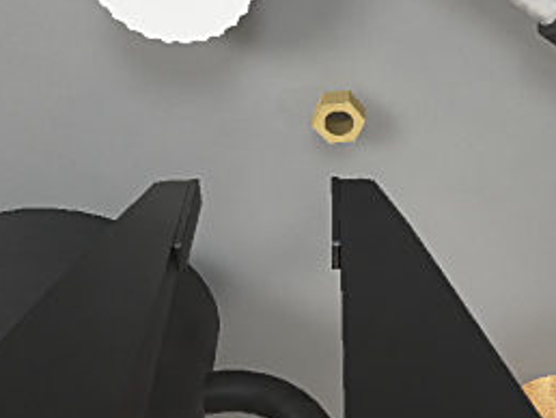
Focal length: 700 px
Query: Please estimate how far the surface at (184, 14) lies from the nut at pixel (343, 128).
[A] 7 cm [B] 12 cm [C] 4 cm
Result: C
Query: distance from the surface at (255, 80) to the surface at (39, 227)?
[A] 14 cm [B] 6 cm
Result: B
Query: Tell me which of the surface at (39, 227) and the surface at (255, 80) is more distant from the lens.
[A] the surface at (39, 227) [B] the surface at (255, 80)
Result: A
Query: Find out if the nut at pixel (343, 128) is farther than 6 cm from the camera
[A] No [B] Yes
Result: B
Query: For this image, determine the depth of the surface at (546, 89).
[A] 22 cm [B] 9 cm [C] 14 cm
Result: C
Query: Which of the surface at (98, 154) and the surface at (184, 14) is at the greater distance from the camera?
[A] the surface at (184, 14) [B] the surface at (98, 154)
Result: B
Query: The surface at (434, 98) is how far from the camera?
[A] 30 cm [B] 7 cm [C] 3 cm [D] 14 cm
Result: D
